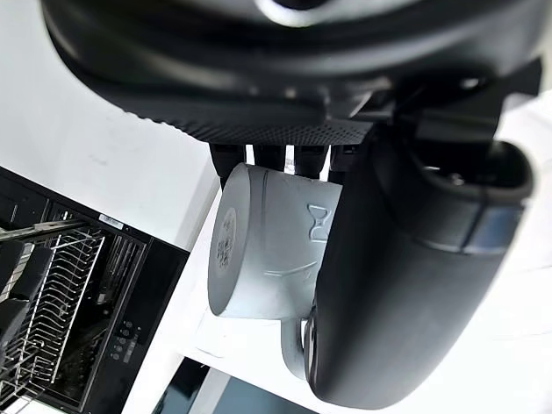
Input: Give me the direct distance from point 46,346 to point 473,234.
(1) 204.3 centimetres
(2) 95.9 centimetres
Output: (2)
Input: Report the depth value at point 316,144.
(1) 9.6 centimetres
(2) 16.0 centimetres
Output: (1)
Input: Which is farther out, point 63,324 or point 131,59?
(1) point 131,59
(2) point 63,324
Output: (2)
